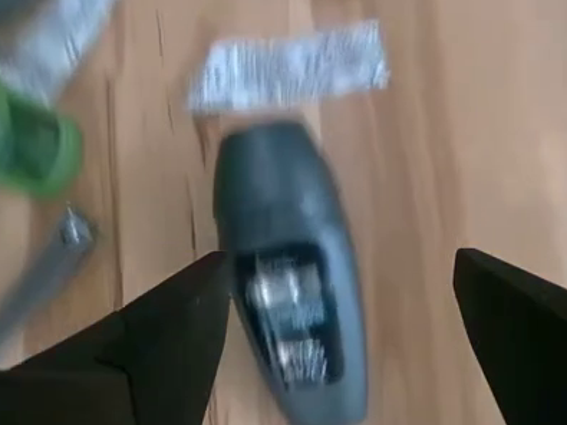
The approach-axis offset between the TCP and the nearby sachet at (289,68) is 11.2 cm.
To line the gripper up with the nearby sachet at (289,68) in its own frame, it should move 1.8 cm left and 3.2 cm up.
